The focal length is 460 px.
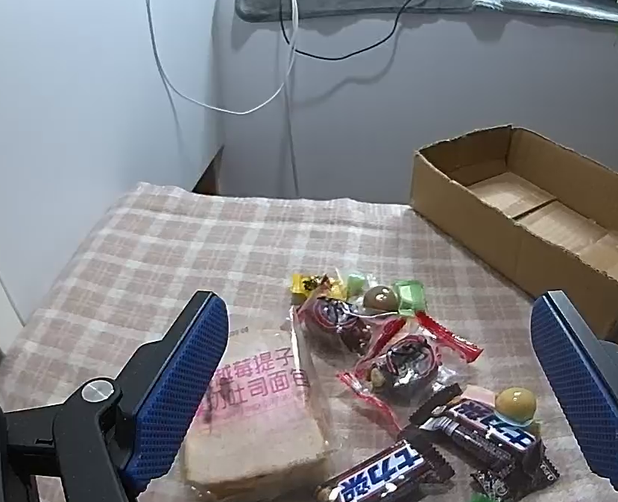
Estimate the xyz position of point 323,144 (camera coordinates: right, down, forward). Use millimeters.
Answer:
(26, -205, 866)

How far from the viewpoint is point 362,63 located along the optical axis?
0.766 metres

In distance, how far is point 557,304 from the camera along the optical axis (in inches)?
3.81

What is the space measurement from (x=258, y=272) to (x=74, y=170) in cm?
21.3

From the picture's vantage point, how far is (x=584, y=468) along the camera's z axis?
0.224 m

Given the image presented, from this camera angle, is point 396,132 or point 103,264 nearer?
point 103,264

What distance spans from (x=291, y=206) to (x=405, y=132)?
0.449m

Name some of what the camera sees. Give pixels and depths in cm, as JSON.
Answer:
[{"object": "snacks", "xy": [388, 393], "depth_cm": 28.0}, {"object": "table", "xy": [210, 243], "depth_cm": 42.4}]

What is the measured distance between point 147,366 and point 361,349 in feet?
0.766

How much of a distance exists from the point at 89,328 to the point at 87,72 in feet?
0.824

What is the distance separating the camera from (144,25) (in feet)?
1.625

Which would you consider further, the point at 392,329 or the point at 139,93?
the point at 139,93

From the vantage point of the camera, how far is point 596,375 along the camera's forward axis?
75mm

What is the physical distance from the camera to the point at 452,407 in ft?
0.858

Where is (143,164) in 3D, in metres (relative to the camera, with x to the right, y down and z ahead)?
(-0.218, -0.104, 0.565)

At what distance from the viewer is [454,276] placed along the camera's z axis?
1.254ft

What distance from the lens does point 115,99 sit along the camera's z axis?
0.468 metres
